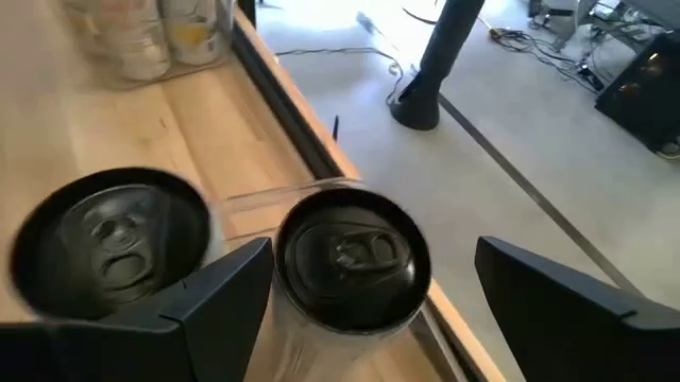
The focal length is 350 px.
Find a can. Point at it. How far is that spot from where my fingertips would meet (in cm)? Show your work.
Where the fingertips would meet: at (379, 249), depth ~ 10.9 cm
Can: at (189, 15), depth ~ 34.5 cm
Forward = object depth - fingertip depth = 34.5 - 10.9 = 23.6 cm
Right of the fingertips ~ -16.9 cm
Down from the fingertips ~ -19.6 cm
Straight-line distance = sqrt(forward**2 + right**2 + down**2) = sqrt(23.6**2 + (-16.9)**2 + (-19.6)**2) = 35.0 cm
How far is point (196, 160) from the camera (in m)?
0.32
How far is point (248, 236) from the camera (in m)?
0.29
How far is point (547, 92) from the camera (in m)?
2.22
